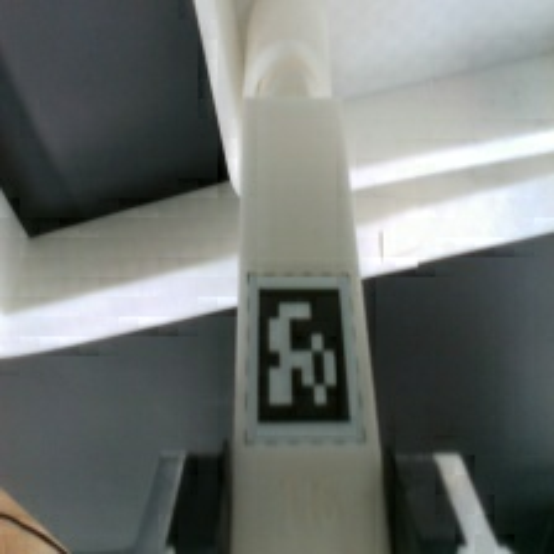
Of the two, the point at (174,258) and the point at (532,335), the farther is the point at (532,335).
By my estimate, the point at (65,95) is 0.175 meters from the camera.
In this photo, of the point at (357,105) and the point at (68,347), the one closer to the camera is the point at (357,105).
Measured from the camera, the closer of the point at (384,194) and the point at (416,315) is the point at (384,194).
Measured point to point, the point at (357,105) and the point at (174,258) are 0.094 meters apart.
